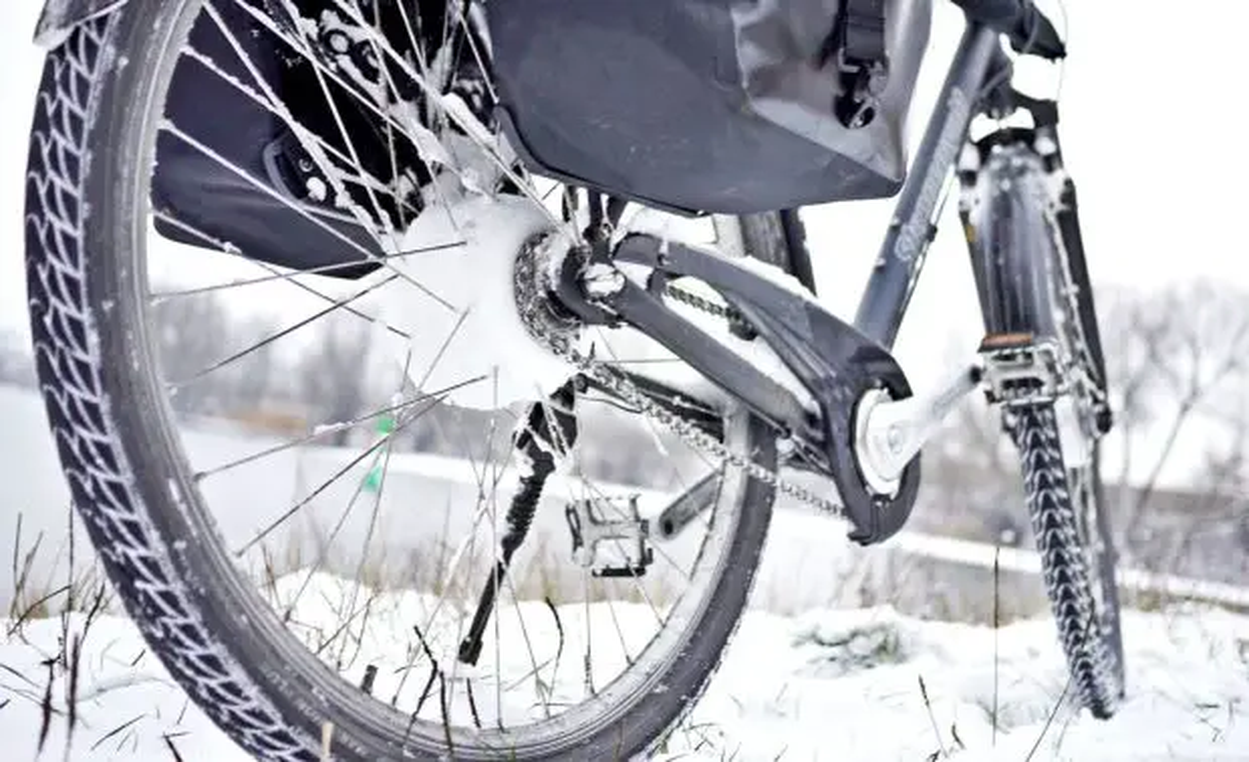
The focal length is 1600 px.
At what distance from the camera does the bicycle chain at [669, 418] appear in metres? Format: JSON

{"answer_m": 1.51}

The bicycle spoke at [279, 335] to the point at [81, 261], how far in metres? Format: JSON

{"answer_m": 0.29}

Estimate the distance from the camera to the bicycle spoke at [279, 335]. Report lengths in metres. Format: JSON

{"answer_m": 1.37}

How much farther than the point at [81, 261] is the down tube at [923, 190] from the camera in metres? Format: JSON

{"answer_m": 0.74}

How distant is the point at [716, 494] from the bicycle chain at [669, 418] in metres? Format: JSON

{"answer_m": 0.22}

